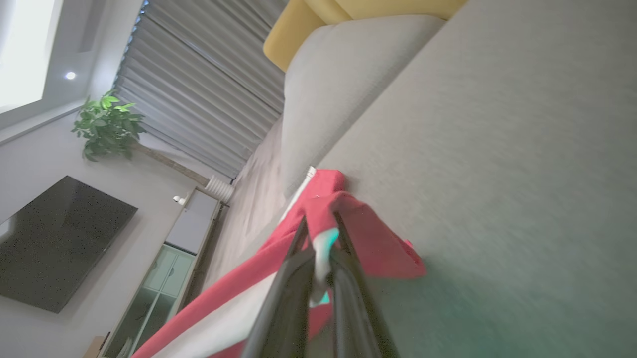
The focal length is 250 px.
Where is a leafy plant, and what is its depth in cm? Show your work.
Pixel: (109, 125)
Edge pixels: (91, 160), (121, 105)
Span in the image = sqrt((121 - 91)**2 + (160 - 105)**2) = 63 px
Physical span ~ 71.0 cm
Distance = focal length * physical span / span in the image = 250 * 71.0 / 63 = 281.7 cm
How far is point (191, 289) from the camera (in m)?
2.47
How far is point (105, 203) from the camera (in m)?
2.39
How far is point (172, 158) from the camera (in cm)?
351.2
